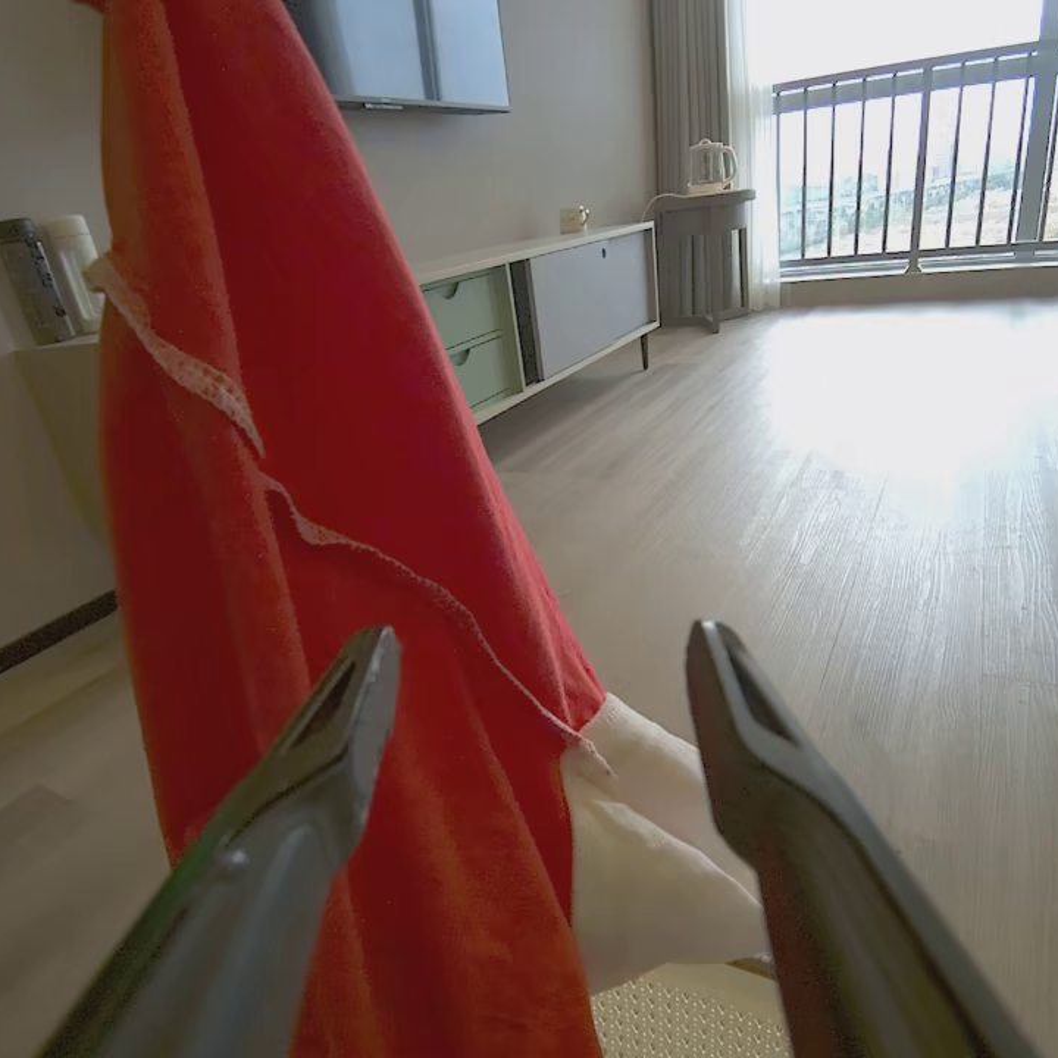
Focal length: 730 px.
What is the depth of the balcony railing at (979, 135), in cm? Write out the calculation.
Real size ≈ 80.2 cm
Edge pixels: (974, 51), (988, 259)
Size in pixels = sqrt((988 - 974)^2 + (259 - 51)^2) = 208 px
Depth = focal length * real size / size in pixels = 730 * 80.2 / 208 = 281.5 cm
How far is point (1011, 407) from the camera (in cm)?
173.7
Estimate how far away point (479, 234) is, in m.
2.15
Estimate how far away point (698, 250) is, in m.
3.03
